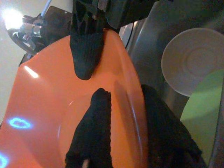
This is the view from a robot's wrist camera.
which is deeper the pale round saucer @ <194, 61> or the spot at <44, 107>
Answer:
The pale round saucer @ <194, 61>.
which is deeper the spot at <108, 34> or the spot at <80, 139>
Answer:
The spot at <108, 34>.
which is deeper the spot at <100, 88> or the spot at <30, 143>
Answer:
The spot at <30, 143>.
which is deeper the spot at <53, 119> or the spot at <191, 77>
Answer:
The spot at <191, 77>.
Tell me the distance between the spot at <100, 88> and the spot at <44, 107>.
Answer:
6.0 inches.
